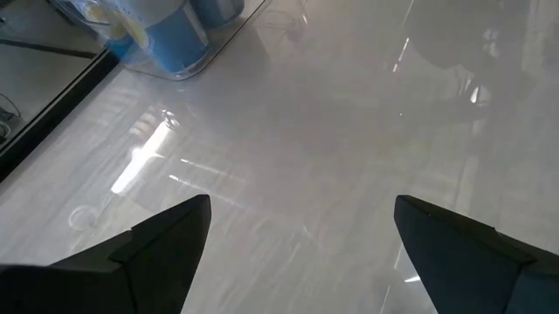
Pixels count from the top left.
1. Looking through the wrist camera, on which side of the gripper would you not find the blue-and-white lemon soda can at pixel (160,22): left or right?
Right.
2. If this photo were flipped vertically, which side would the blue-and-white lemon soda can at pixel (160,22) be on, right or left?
Left.
